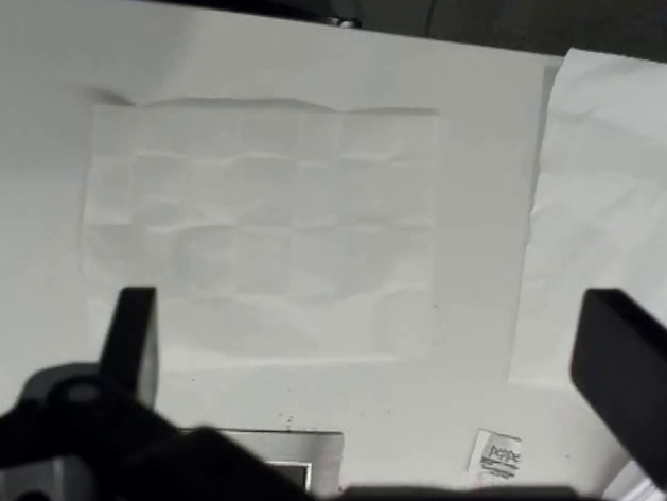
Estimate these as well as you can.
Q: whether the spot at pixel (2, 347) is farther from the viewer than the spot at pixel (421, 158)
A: No
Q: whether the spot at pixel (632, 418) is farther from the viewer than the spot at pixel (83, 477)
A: Yes
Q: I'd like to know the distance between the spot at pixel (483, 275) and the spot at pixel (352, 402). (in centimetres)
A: 9.5 centimeters
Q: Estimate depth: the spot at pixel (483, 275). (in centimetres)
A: 42.0 centimeters
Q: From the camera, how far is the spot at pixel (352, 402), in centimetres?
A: 40.7 centimeters
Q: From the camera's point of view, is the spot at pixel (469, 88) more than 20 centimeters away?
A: Yes
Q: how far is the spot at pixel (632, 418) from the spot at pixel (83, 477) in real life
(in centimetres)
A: 9.3 centimeters
